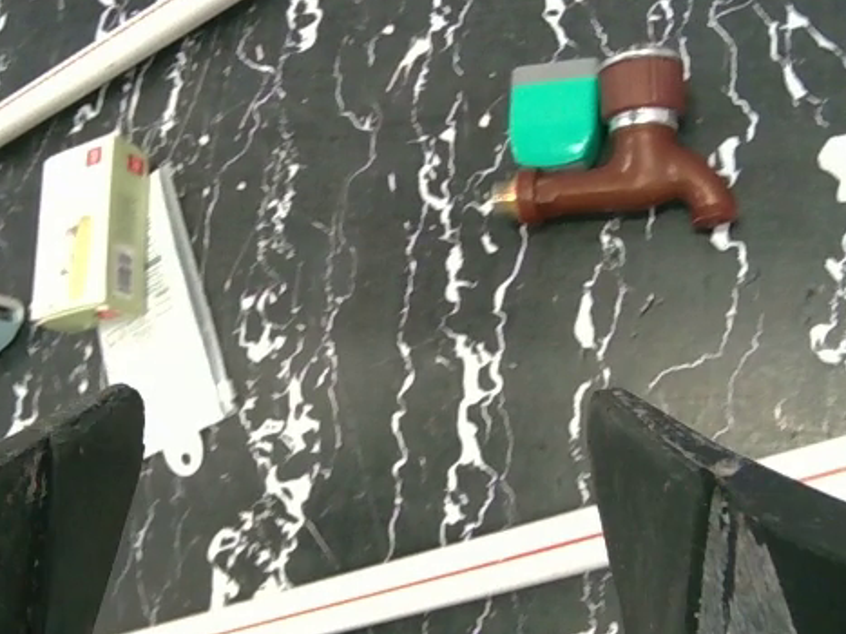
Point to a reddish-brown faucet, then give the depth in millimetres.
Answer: (x=622, y=167), 349mm
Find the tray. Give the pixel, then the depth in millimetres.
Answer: Not found.
